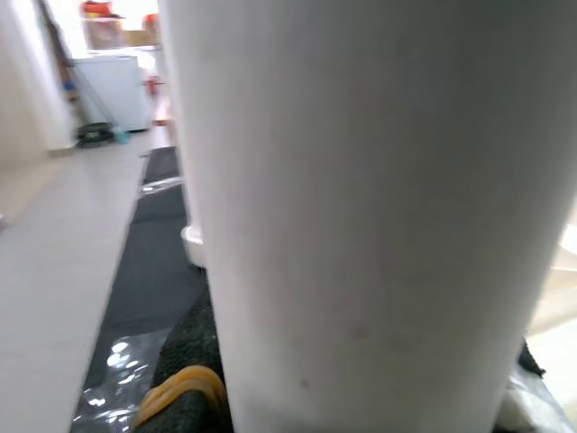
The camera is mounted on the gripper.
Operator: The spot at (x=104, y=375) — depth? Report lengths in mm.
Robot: The camera is 262mm from the spot at (x=104, y=375).
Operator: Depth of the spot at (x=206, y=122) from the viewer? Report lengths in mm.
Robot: Roughly 49mm from the viewpoint.
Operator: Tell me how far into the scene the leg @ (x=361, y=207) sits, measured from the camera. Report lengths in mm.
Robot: Somewhere near 45mm.
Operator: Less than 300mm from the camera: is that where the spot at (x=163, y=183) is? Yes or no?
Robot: No
